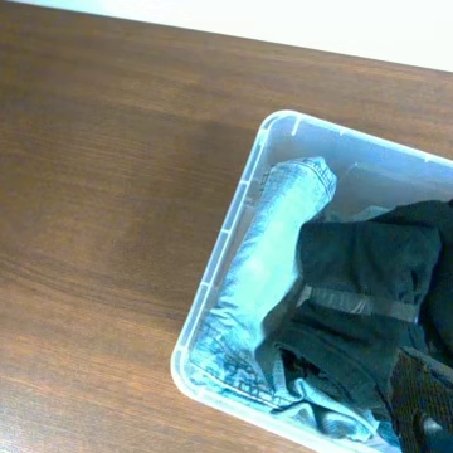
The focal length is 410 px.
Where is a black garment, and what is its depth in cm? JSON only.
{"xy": [368, 259], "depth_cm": 33.9}
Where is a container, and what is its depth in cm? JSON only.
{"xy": [390, 175], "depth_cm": 41.1}
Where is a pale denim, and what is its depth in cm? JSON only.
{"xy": [237, 364], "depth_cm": 33.7}
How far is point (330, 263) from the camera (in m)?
0.361
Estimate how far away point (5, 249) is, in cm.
50.9
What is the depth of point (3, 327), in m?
0.479
